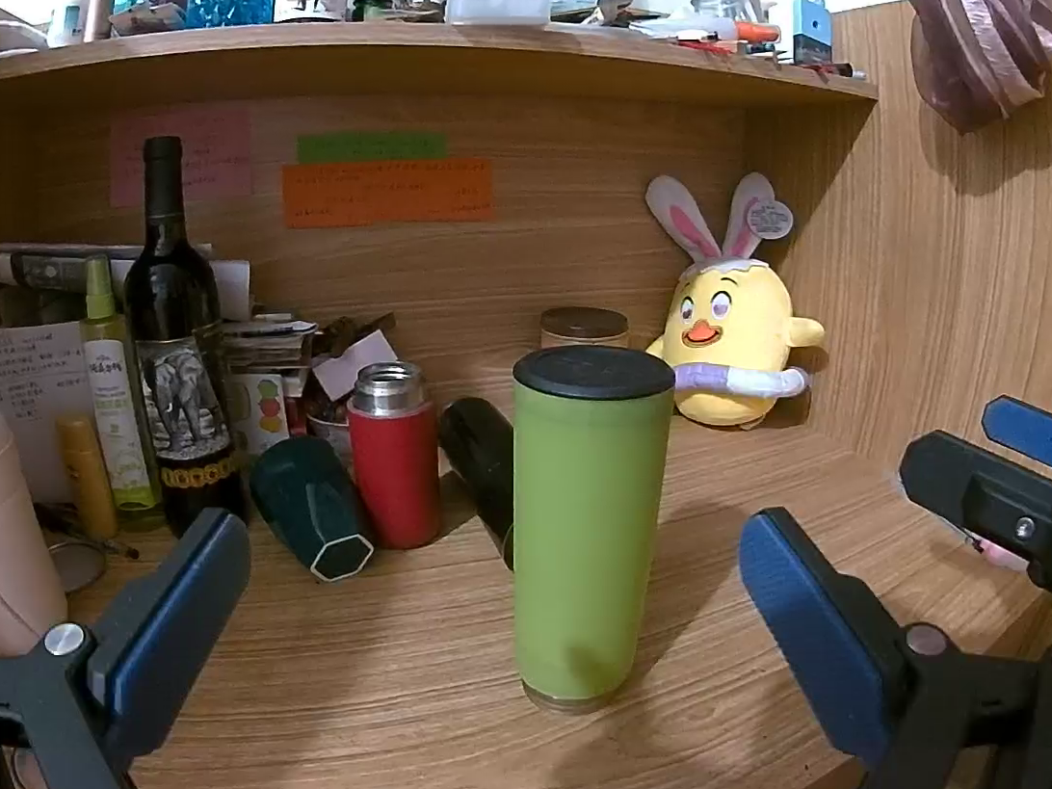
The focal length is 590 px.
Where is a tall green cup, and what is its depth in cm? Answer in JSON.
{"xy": [586, 533], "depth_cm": 22.3}
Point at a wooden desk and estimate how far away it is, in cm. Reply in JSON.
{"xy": [401, 783], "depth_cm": 21.3}
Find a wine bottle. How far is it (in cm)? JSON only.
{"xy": [176, 350], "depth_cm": 35.1}
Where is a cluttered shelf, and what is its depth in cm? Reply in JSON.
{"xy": [401, 61], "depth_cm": 37.6}
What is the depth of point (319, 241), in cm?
55.2
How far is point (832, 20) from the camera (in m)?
0.465
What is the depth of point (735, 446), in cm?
56.2
